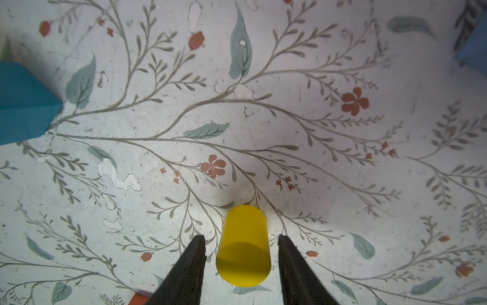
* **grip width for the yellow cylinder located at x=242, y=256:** 3 cm
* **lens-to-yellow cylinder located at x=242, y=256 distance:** 9 cm
